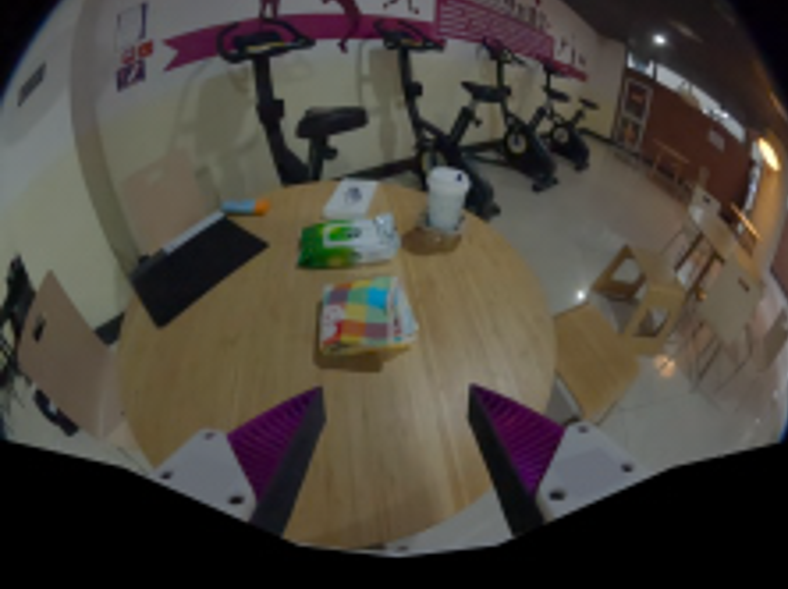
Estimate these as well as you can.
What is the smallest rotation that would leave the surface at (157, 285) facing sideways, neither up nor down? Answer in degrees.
87
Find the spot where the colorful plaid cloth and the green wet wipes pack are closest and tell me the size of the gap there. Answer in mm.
97
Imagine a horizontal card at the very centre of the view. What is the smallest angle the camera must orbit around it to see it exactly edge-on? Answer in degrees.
45
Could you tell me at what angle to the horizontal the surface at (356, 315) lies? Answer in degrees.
11
